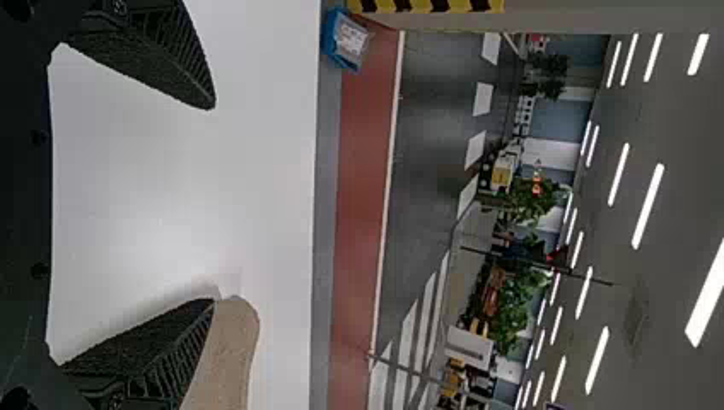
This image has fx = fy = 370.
Which has the larger depth value, the spot at <390, 149> or the spot at <176, 173>? Reply in plain English.
Ranking the spot at <390, 149> and the spot at <176, 173> by depth, the farther comes out as the spot at <390, 149>.
What's the distance from my viewpoint to the spot at <390, 60>? Reply in plain English.
The distance between the lens and the spot at <390, 60> is 8.7 ft.
Camera distance of the spot at <379, 298>? Reply in plain English.
The range from the camera to the spot at <379, 298> is 11.5 ft.
need distance the spot at <379, 298> to the spot at <489, 313>
Reply in plain English.
The distance of the spot at <379, 298> from the spot at <489, 313> is about 25.3 ft.
